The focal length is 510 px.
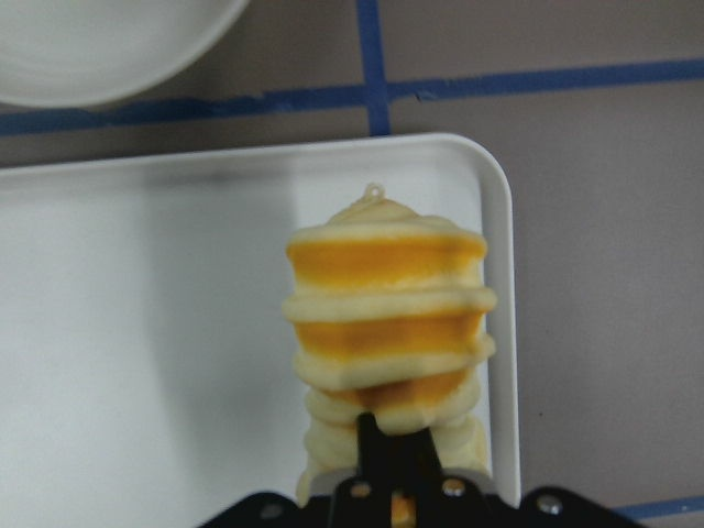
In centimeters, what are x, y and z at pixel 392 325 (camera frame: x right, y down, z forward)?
(1.0, 1.6, 13.4)

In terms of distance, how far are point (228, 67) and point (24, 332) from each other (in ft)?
0.524

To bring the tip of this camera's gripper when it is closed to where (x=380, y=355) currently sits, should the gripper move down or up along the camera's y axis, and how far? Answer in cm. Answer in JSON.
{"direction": "up", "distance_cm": 3.3}

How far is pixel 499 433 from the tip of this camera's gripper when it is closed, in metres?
0.130

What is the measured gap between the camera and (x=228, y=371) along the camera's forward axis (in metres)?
0.255

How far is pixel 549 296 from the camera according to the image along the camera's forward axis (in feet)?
0.852

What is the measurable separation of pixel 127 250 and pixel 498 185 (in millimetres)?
177

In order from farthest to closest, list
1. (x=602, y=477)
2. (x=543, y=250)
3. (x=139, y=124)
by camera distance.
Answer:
(x=602, y=477) → (x=543, y=250) → (x=139, y=124)

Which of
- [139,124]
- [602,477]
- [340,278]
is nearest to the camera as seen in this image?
[340,278]

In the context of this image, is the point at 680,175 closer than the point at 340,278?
No

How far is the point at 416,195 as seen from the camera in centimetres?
24.5

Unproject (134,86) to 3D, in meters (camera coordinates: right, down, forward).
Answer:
(-0.088, -0.071, 0.205)

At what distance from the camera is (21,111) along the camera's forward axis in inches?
9.00

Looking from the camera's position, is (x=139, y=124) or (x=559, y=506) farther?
(x=139, y=124)

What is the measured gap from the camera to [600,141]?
0.247m

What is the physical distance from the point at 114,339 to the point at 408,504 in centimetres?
18.0

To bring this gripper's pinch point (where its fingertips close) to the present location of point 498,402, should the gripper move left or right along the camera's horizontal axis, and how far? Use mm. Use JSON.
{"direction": "right", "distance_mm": 63}

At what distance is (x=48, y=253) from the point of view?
0.787ft

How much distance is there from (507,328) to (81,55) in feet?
0.762

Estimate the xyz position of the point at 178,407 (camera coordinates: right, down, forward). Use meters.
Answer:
(-0.088, 0.072, 0.257)

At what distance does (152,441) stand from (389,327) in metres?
0.183

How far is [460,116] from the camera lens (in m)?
0.241

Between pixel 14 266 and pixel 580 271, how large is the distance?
0.900ft

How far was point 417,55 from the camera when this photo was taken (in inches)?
9.24

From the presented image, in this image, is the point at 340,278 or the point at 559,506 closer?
the point at 559,506

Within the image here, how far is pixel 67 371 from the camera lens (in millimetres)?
250

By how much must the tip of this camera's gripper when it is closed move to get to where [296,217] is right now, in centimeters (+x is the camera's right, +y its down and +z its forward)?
(-3.9, -8.0, 8.3)
